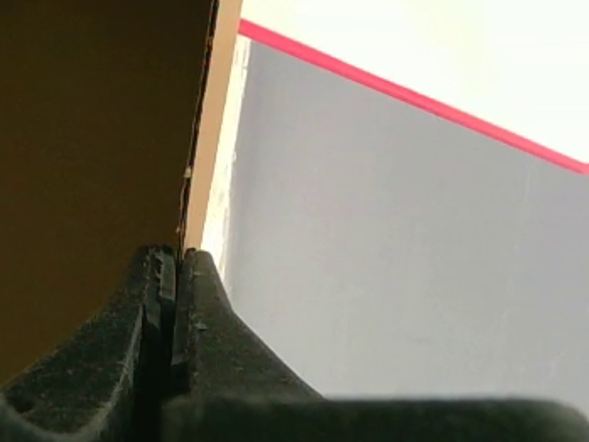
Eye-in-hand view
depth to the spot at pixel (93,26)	7.5 inches
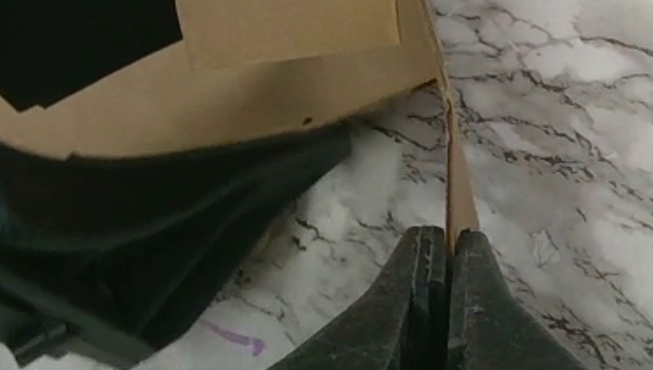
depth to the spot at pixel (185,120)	11.4 inches
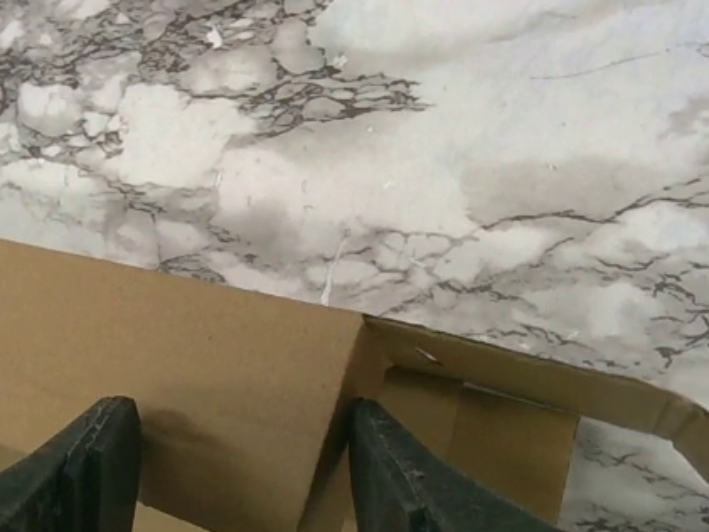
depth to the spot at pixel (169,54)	11.4 inches
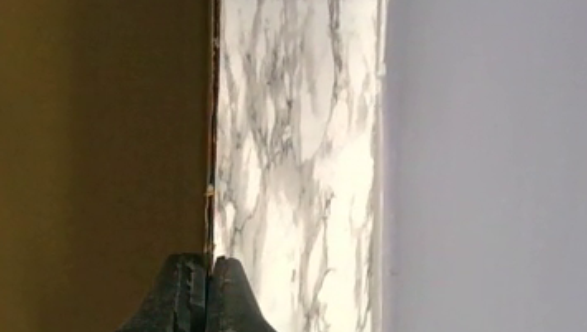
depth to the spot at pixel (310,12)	17.0 inches
